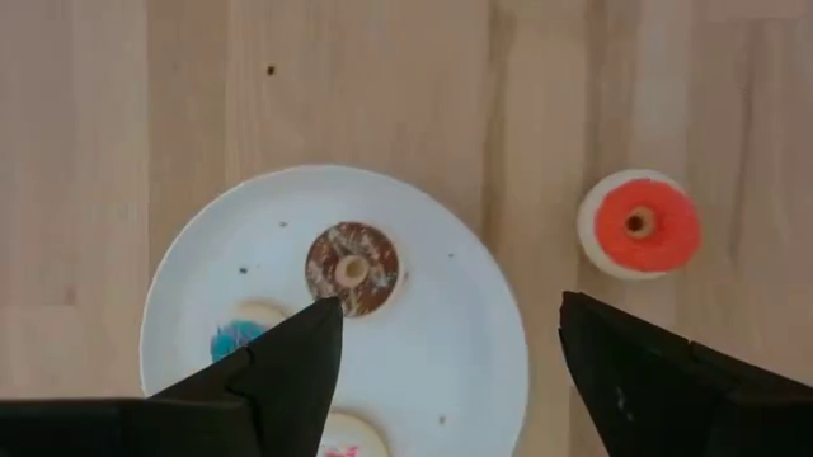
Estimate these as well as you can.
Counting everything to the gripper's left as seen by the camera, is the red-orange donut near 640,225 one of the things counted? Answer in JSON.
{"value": "no"}
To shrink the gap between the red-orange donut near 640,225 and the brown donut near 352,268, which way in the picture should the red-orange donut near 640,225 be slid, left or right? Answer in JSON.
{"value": "left"}
